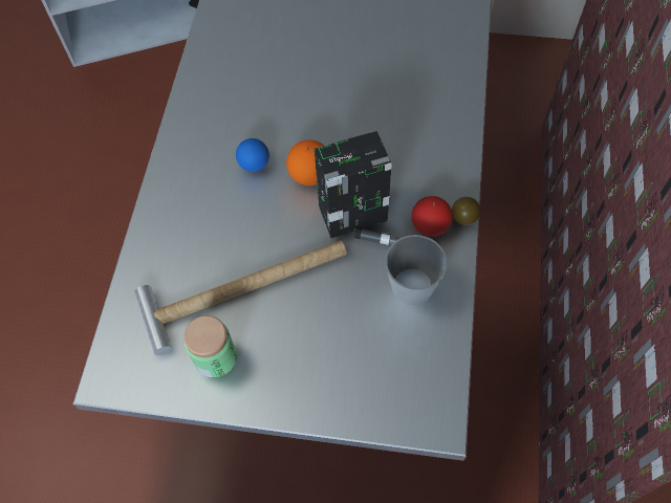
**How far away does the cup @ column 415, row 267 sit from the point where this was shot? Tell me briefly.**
Estimated at 1.172 m.

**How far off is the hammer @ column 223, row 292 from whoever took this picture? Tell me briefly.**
Roughly 1.141 m from the viewpoint.

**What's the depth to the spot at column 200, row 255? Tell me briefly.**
I'd estimate 1.201 m.

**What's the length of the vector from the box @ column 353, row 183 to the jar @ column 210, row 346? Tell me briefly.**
About 0.312 m, straight-line.

